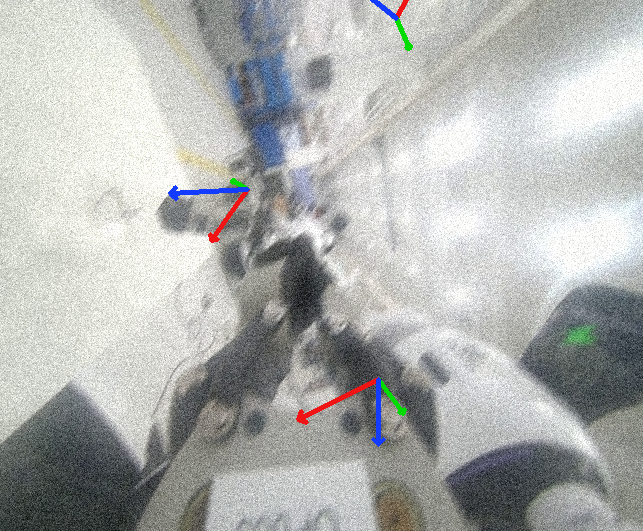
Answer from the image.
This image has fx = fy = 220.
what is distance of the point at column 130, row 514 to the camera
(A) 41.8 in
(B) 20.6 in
(B) 20.6 in
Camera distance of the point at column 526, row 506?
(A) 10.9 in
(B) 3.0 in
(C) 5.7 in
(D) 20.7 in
(A) 10.9 in
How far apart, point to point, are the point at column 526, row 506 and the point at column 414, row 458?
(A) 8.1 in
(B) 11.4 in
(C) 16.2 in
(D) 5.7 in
(C) 16.2 in
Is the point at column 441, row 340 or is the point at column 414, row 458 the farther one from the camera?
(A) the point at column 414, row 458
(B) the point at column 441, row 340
(B) the point at column 441, row 340
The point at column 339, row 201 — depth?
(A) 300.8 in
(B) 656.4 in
(A) 300.8 in
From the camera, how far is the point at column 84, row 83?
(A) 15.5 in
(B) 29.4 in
(A) 15.5 in
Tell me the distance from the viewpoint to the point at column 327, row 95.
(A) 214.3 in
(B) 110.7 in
(A) 214.3 in
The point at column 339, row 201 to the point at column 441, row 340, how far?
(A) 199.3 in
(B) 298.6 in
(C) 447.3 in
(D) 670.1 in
(B) 298.6 in
